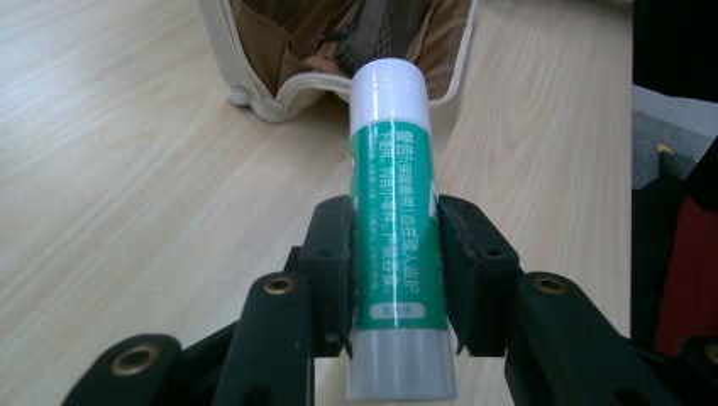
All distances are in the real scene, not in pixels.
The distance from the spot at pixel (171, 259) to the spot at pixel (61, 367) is 2 in.
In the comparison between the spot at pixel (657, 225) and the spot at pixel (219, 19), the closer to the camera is the spot at pixel (219, 19).
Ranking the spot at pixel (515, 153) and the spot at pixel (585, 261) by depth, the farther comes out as the spot at pixel (515, 153).
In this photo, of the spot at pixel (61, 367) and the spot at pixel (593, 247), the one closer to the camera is the spot at pixel (61, 367).
